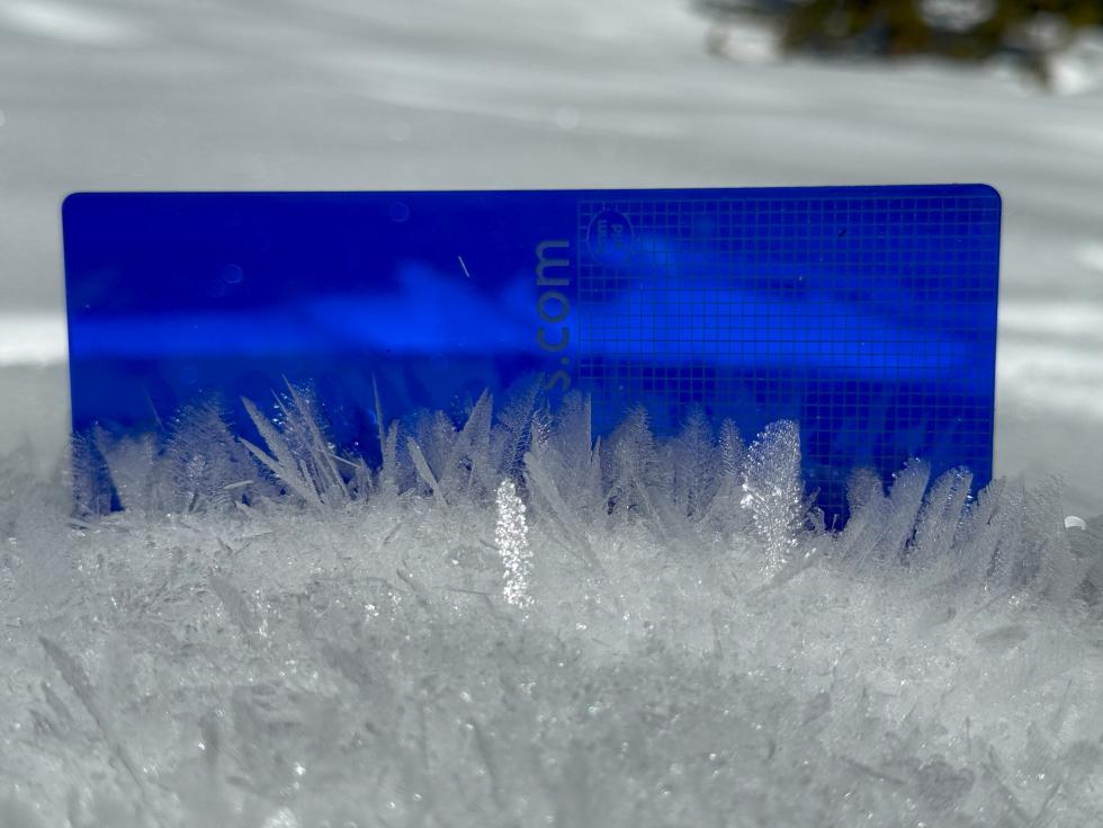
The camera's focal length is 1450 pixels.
Operator: nearer the camera? the blue plastic card at (557,306) or pixel (604,644)
A. the blue plastic card at (557,306)
B. pixel (604,644)
Robot: B.
Operator: Which is nearer to the camera, would you say: pixel (483,205) or the frost crystal cluster at (513,544)?
A. pixel (483,205)
B. the frost crystal cluster at (513,544)
Robot: B.
Operator: If I drew a straight line from the frost crystal cluster at (513,544) to the blue plastic card at (557,306), how long would it be?
A. 7.4 centimetres
B. 1.7 centimetres
C. 2.7 centimetres
D. 4.5 centimetres
Robot: D.
Operator: camera to pixel (39,708) longer than camera to pixel (162,69)?
A. No
B. Yes
Robot: A.
Operator: How far would I have to move to get from pixel (483,205) to pixel (39,708) in a straight line?
A. 6.4 centimetres
B. 9.5 centimetres
Robot: B.
